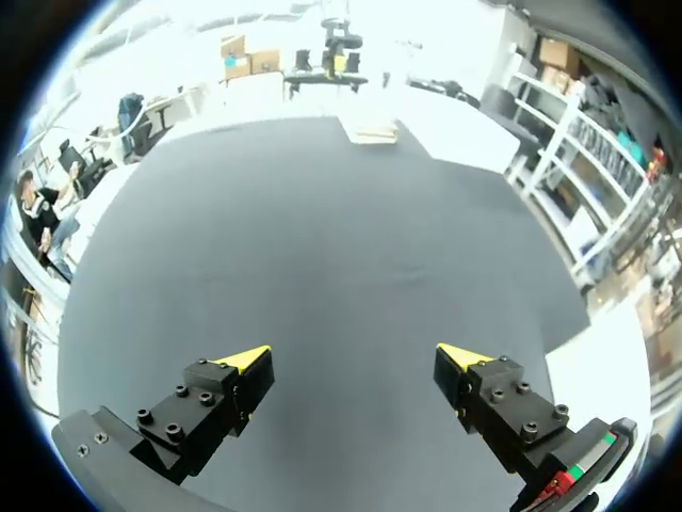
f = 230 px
### What's the distance between pixel x=392, y=329 and pixel x=248, y=233? Report lengths in centimetres.
26.4

### Which one's further back, pixel x=256, y=433 or pixel x=480, y=126?
pixel x=480, y=126

### Pixel x=392, y=329 or pixel x=297, y=234, farther from camera?
pixel x=297, y=234

### How far off is pixel x=182, y=207 from whoever took this picture? Report lengths in centimetres.
35.6

### Pixel x=369, y=245 — depth? Report lengths in centimetres.
35.3

### how far away is pixel x=248, y=233 from the camera in this shot
Report lengths in centimetres.
33.8

### Judging from the image, how far is pixel x=369, y=245 from pixel x=182, y=207? Report lengths in centimetres.
38.3

